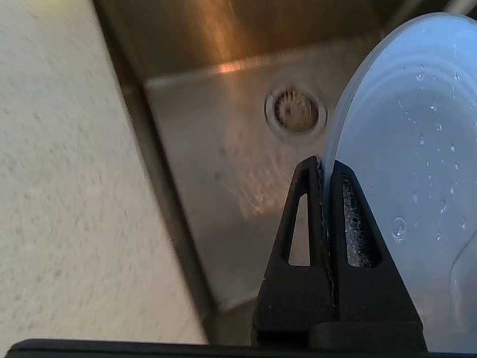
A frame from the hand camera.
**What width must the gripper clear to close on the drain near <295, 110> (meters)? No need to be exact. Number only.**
0.12

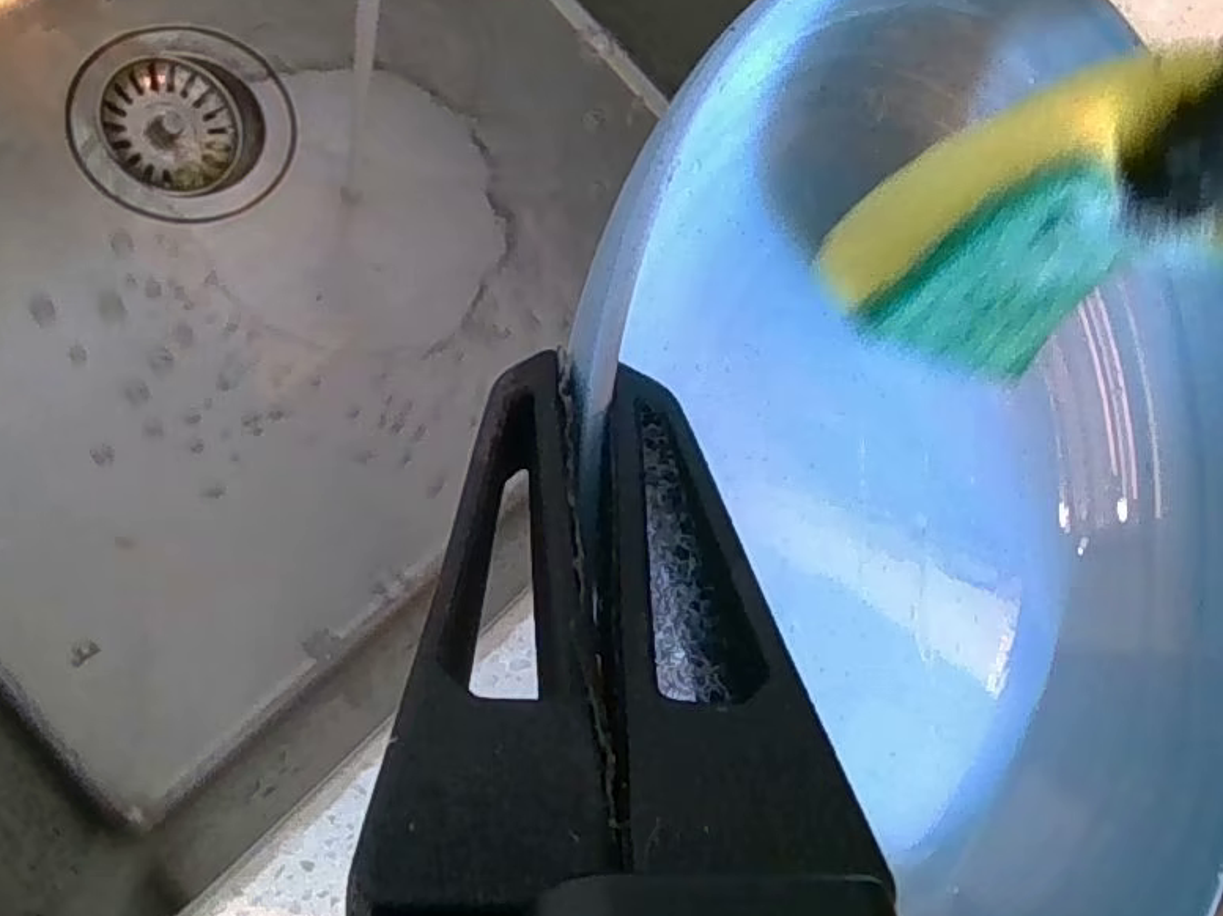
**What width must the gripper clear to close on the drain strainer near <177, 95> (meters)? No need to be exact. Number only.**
0.12

